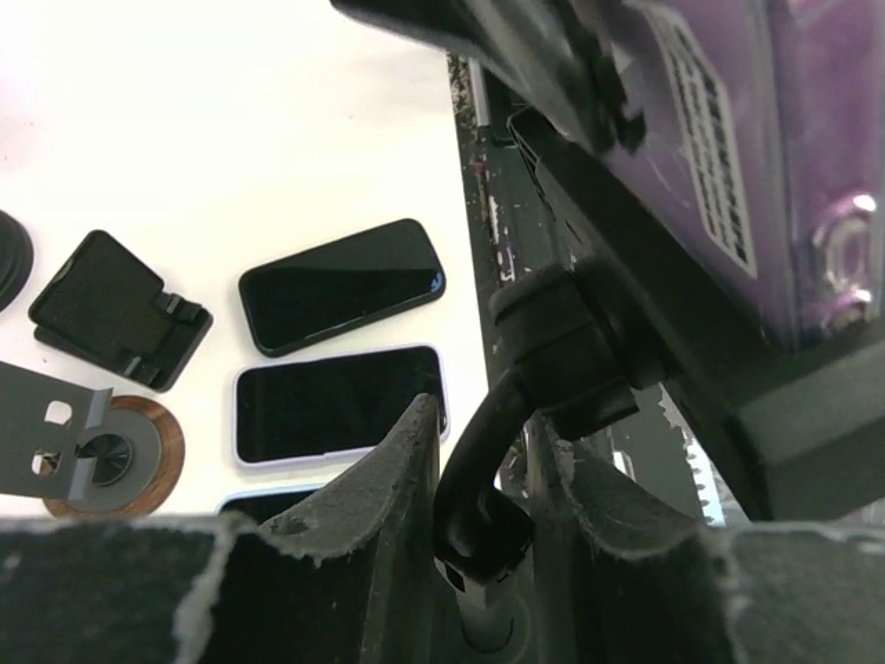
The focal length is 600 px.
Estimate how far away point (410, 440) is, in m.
0.11
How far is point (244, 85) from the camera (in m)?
0.55
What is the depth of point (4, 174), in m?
0.50
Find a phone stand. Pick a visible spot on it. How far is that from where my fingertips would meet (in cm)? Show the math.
Where the fingertips would meet: at (485, 409), depth ≈ 14.9 cm
Phone stand: at (6, 429), depth ≈ 31.9 cm
Ahead = object depth − fingertip depth = 31.9 − 14.9 = 17.0 cm
Right of the fingertips ≈ -26.0 cm
Down from the fingertips ≈ 3.3 cm
Straight-line distance = √(ahead² + right² + down²) = √(17.0² + (-26.0)² + 3.3²) = 31.2 cm
